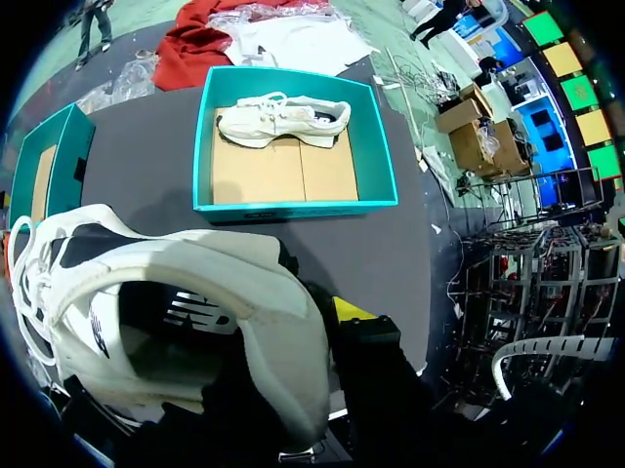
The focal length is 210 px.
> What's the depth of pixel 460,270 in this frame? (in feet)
6.1 feet.
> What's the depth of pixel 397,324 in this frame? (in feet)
1.8 feet.
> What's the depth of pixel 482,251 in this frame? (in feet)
6.9 feet.
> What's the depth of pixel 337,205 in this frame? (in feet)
1.1 feet.
